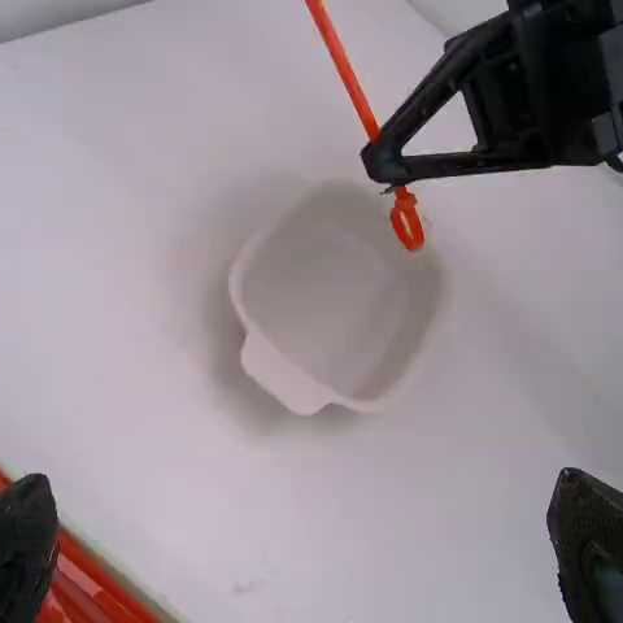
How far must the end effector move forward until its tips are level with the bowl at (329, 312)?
28.3 cm
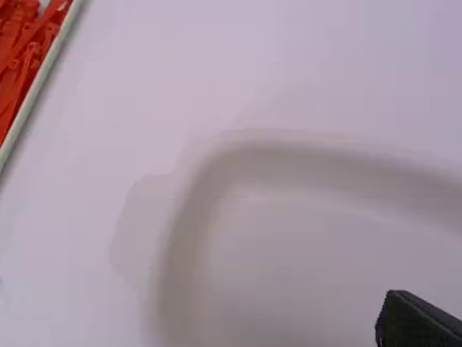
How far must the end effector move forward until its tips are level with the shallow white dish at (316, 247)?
12.7 cm
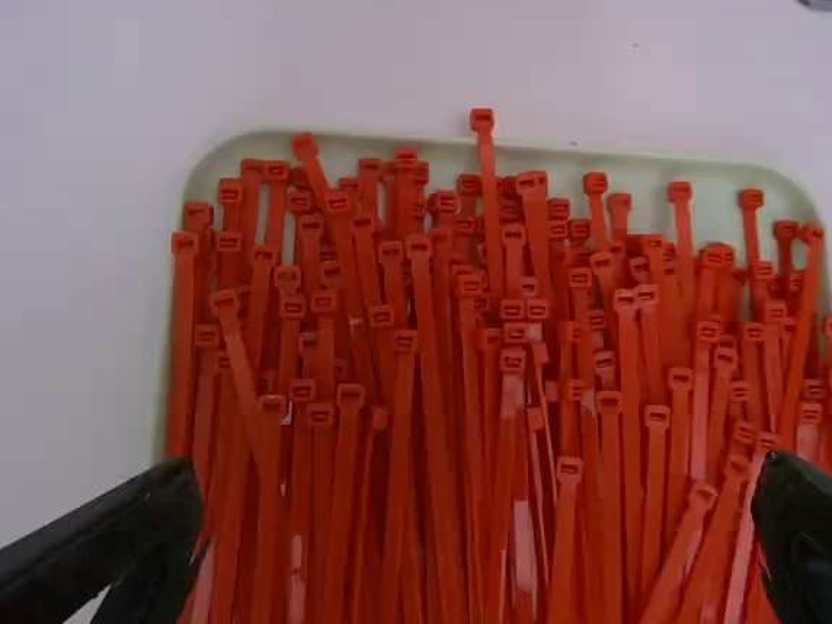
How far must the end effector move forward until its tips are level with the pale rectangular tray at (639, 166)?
17.0 cm
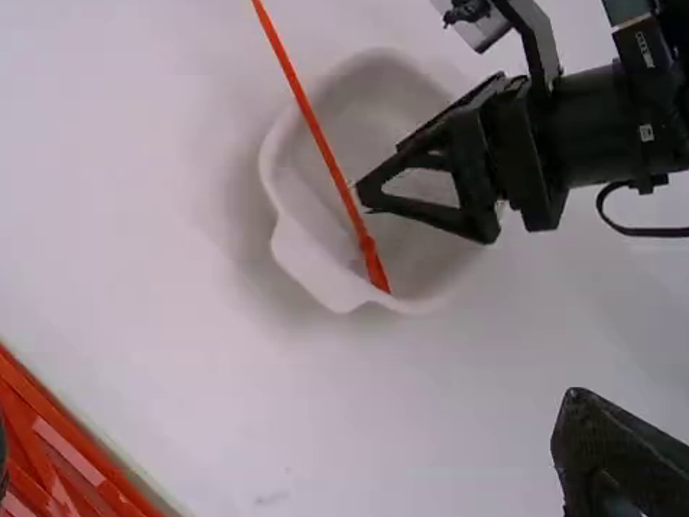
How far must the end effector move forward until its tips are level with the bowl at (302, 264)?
18.3 cm
